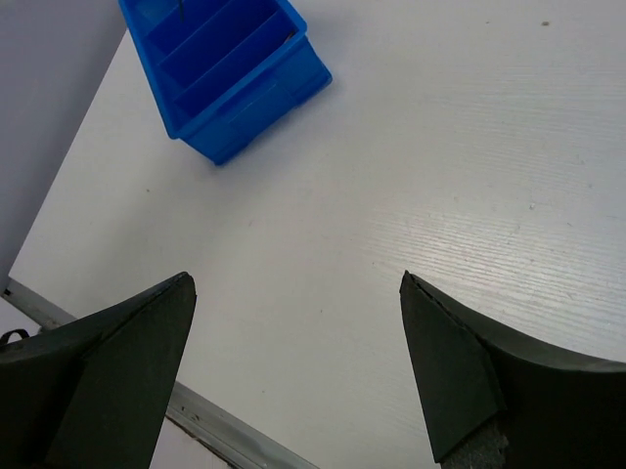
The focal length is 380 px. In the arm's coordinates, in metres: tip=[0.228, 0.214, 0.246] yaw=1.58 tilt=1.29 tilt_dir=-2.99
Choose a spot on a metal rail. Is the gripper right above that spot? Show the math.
Metal rail: at (225, 430)
Going straight down, the gripper lands at: (416, 342)
Error right in the picture ≈ -0.206 m
Error up in the picture ≈ -0.083 m
Picture right, in the arm's axes = (cos(yaw), sin(yaw)) = (cos(1.58), sin(1.58)) = (-0.009, 1.000)
Picture up, in the arm's axes = (-sin(yaw), cos(yaw)) = (-1.000, -0.009)
Move = error right × picture right + error up × picture up = -0.206 × (-0.009, 1.000) + (-0.083) × (-1.000, -0.009) = (0.085, -0.205) m
Target = tip + move = (0.228, 0.214) + (0.085, -0.205) = (0.313, 0.009) m
Distance to move = √(0.085² + (-0.205)²) = 0.222 m
Lined up (within 0.02 m)? 0.222 ≥ 0.02, so no
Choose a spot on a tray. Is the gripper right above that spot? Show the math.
Tray: at (254, 99)
Going straight down, the gripper lands at: (416, 342)
Error right in the picture ≈ -0.146 m
Error up in the picture ≈ 0.269 m
Picture right, in the arm's axes = (cos(yaw), sin(yaw)) = (cos(1.58), sin(1.58)) = (-0.009, 1.000)
Picture up, in the arm's axes = (-sin(yaw), cos(yaw)) = (-1.000, -0.009)
Move = error right × picture right + error up × picture up = -0.146 × (-0.009, 1.000) + 0.269 × (-1.000, -0.009) = (-0.268, -0.148) m
Target = tip + move = (0.228, 0.214) + (-0.268, -0.148) = (-0.040, 0.066) m
Distance to move = √((-0.268)² + (-0.148)²) = 0.306 m
Lined up (within 0.02 m)? 0.306 ≥ 0.02, so no
